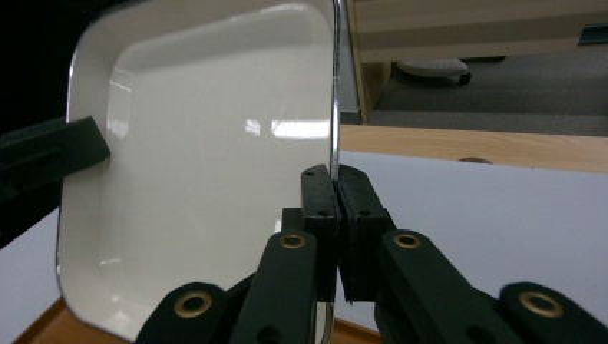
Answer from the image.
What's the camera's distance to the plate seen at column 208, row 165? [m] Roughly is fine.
~0.16 metres
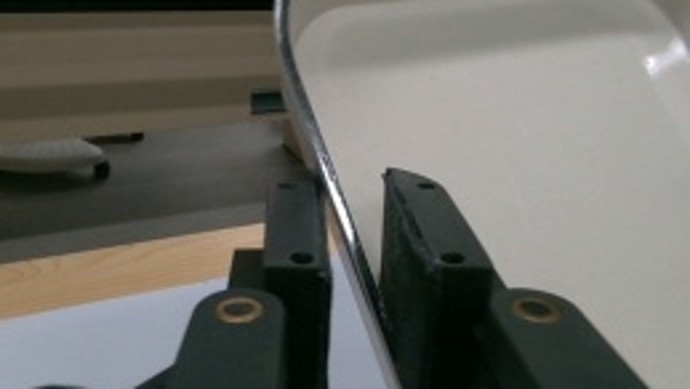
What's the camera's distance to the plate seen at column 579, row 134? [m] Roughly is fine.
~0.18 metres
